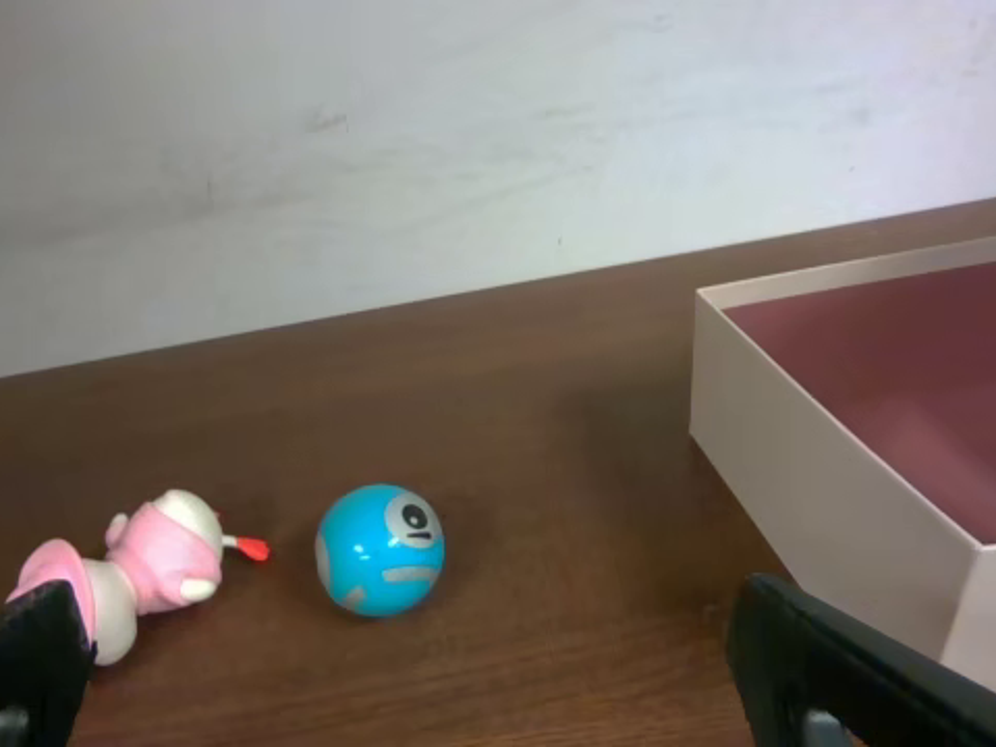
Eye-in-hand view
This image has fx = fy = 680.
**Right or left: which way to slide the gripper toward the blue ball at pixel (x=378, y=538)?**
Easy: left.

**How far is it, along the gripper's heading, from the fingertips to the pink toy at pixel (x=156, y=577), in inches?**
6.8 inches forward.

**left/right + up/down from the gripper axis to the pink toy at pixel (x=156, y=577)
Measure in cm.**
You'd move 12.3 centimeters left and 15.5 centimeters down.

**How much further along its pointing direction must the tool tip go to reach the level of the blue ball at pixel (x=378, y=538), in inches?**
Around 6.2 inches to go.

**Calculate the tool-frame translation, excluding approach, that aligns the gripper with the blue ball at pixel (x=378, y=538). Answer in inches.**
It's 0.6 inches left and 4.6 inches down.

